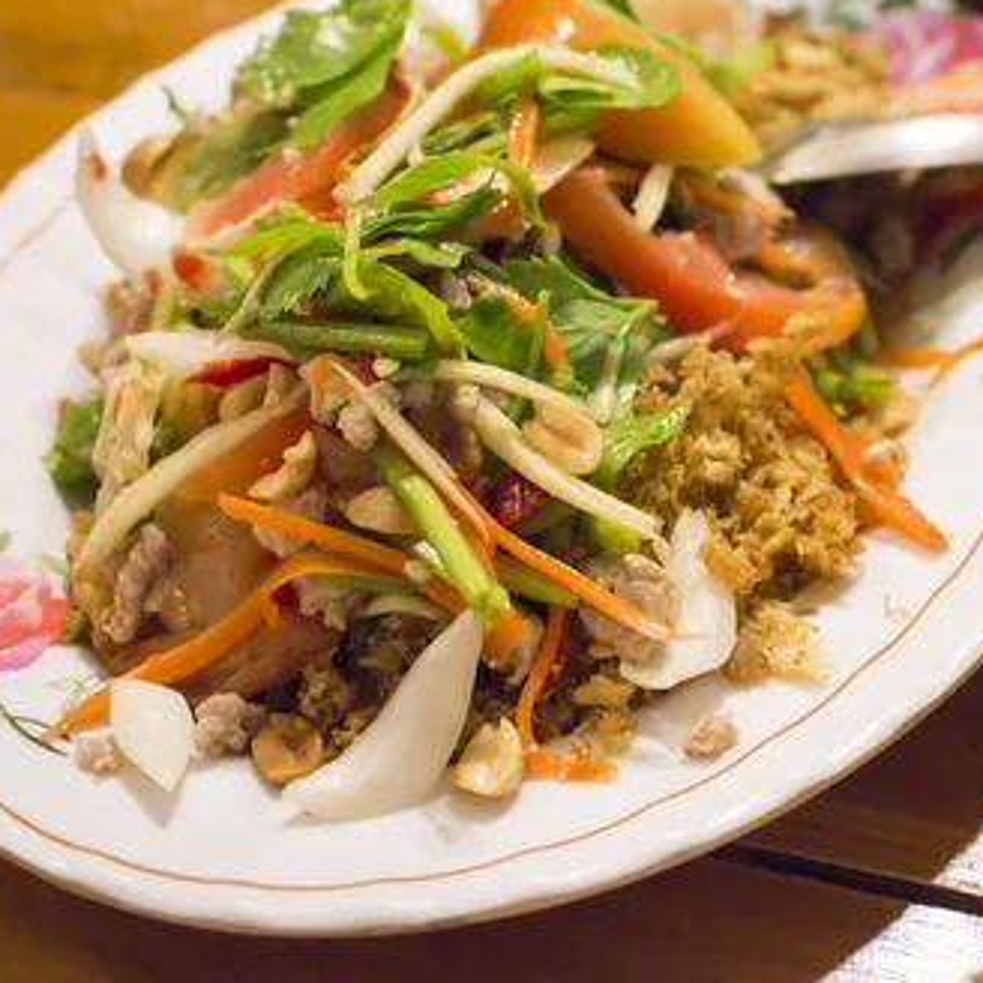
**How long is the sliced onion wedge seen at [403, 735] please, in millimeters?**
42

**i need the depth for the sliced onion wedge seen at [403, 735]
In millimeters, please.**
423

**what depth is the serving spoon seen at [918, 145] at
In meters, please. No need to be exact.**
0.53

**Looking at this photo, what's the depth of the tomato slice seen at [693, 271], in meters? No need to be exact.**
0.50

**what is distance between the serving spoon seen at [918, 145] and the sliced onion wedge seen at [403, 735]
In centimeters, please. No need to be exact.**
18

